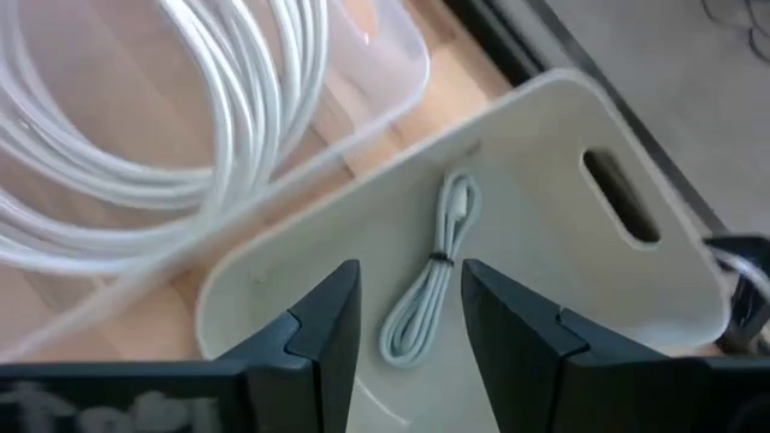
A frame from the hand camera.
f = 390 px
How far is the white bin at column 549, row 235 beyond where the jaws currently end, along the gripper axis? About 116 millimetres along the axis.
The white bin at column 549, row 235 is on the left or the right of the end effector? Right, that's it.
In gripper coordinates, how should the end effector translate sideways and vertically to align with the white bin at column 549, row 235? It's 87 millimetres to the right and 37 millimetres down in the gripper's frame.
